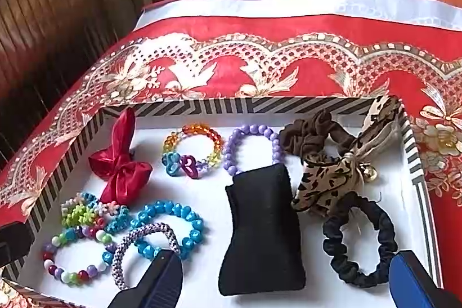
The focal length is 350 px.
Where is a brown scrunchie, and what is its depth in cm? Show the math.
Location: (304, 139)
Edges: (279, 138), (346, 131)
Apparent span = √((346 - 279)² + (138 - 131)²) = 67 px
Actual span ≈ 6.2 cm
Depth = focal length × actual span / apparent span = 350 × 6.2 / 67 = 32.4 cm
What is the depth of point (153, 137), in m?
0.364
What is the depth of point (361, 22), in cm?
41.1
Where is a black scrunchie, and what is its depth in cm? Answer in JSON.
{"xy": [348, 271], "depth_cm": 23.1}
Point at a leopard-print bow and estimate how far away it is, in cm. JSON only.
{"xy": [328, 177], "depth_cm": 25.6}
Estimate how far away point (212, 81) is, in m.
0.423
